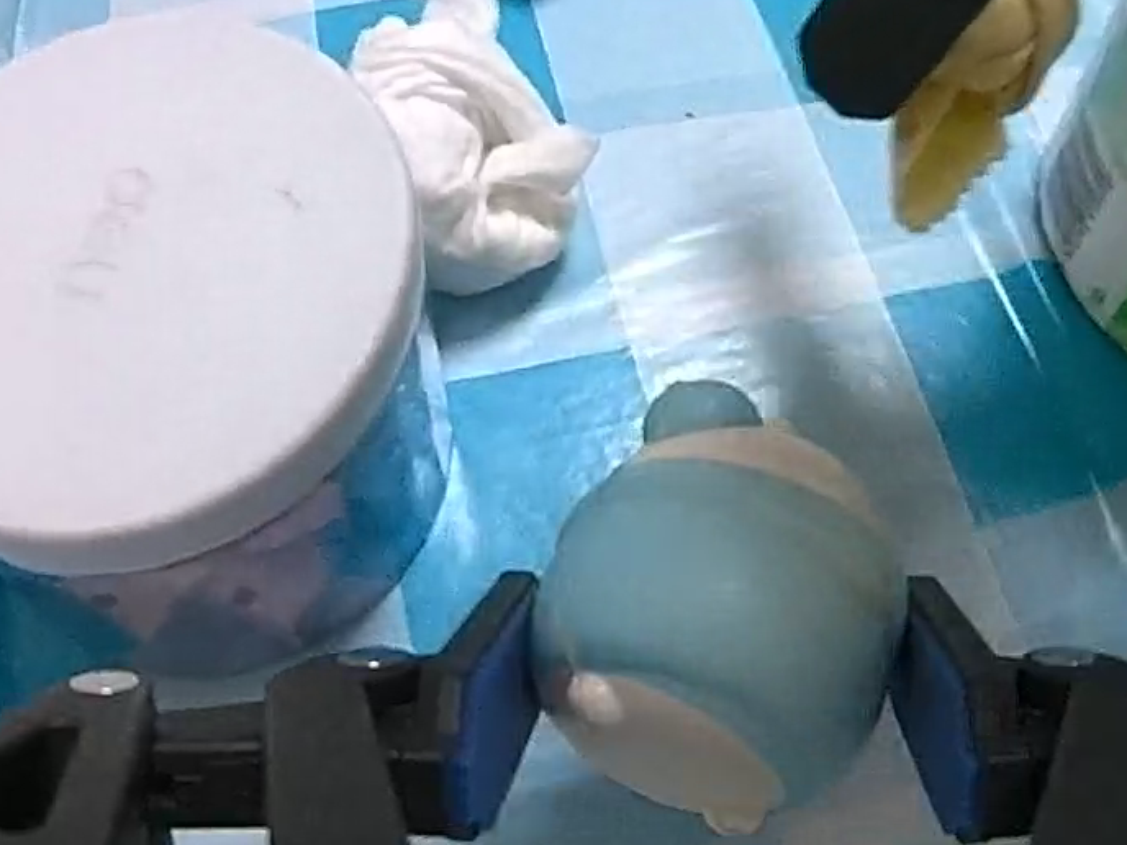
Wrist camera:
Given the cloth at <493, 169> and the pale blue round soft toy, return the one closer to the camera.
Answer: pale blue round soft toy
gripper aperture needed for the pale blue round soft toy? In mm, please. Digits only.
Answer: 41
